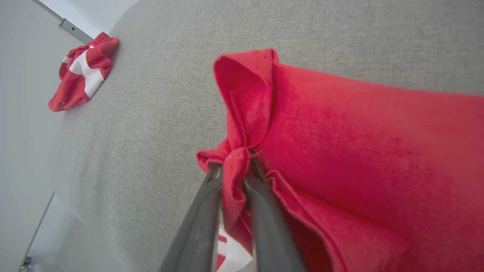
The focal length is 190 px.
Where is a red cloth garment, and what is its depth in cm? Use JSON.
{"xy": [86, 64], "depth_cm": 27.7}
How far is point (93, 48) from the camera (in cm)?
28.2
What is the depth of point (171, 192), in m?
0.165
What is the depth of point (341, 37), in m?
0.127
